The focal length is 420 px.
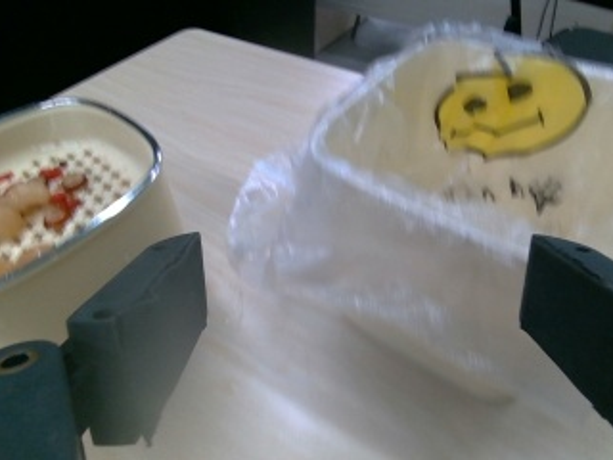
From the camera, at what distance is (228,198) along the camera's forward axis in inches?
15.92

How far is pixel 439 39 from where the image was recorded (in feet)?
0.879

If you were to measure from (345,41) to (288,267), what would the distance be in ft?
6.123

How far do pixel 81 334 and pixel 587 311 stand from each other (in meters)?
0.088

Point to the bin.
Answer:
[27, 206]

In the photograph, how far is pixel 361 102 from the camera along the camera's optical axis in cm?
27.5

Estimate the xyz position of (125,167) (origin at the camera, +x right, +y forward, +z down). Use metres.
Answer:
(-0.117, 0.274, -0.040)

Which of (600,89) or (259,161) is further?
(259,161)

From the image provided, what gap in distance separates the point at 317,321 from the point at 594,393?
24.4 cm

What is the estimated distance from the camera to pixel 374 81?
27.4 centimetres

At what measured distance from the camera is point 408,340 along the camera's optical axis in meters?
0.292

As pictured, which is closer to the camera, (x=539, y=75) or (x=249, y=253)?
(x=539, y=75)

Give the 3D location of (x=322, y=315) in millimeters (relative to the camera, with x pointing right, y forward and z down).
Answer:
(13, 314, 64)

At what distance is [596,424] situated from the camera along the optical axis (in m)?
0.248

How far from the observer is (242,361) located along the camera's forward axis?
0.971 ft

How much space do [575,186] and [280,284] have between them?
0.223 m

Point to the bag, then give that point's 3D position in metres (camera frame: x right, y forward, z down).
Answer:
(485,181), at (0.135, 0.307, -0.037)

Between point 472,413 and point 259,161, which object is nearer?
point 472,413

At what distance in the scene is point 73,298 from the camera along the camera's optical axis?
0.228 metres
